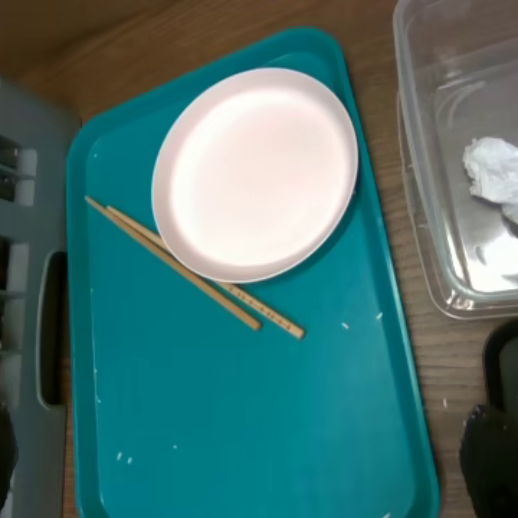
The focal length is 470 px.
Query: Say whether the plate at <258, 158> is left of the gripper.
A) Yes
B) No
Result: B
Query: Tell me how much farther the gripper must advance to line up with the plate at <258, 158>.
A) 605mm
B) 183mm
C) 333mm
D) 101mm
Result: C
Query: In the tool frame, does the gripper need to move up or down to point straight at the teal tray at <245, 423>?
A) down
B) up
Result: A
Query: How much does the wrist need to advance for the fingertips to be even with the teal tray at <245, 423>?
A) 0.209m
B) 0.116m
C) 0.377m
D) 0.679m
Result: A
